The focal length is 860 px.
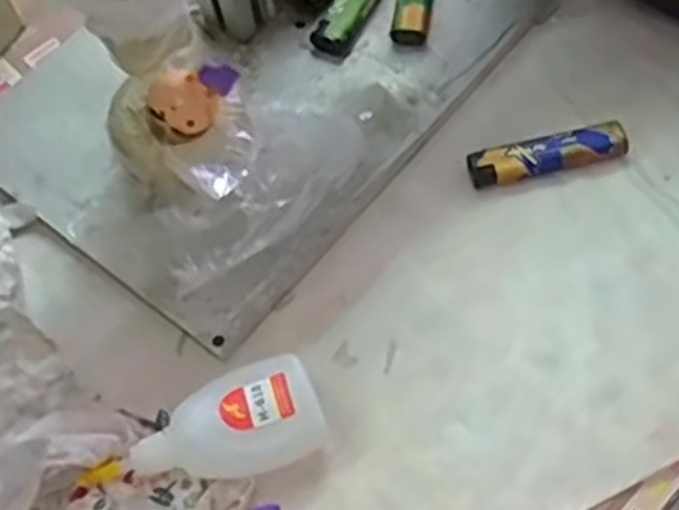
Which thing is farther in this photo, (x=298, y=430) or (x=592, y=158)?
(x=592, y=158)

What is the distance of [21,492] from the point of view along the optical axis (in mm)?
358

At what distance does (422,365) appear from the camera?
39.6 cm

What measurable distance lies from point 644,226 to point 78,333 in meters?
0.280

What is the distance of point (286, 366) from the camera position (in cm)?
37.4

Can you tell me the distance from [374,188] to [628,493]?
0.611ft

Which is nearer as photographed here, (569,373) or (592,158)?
(569,373)

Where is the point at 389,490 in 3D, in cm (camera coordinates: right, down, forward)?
(2.2, 10.2, 37.2)

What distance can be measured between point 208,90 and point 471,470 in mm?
204

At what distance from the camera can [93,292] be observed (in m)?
0.431

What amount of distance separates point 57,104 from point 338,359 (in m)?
0.213

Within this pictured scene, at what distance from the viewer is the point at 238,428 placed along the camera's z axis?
1.180 feet

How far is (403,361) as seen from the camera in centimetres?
39.8

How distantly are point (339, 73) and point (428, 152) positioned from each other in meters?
0.068

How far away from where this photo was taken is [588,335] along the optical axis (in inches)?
15.65

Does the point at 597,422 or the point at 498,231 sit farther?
the point at 498,231

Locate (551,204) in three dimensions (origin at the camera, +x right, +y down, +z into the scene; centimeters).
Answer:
(10.6, -2.5, 42.8)

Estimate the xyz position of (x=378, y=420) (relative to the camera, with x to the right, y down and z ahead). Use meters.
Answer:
(0.017, 0.074, 0.385)

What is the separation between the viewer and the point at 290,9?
0.496m

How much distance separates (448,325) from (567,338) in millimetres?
56

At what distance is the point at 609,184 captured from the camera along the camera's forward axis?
0.432 meters
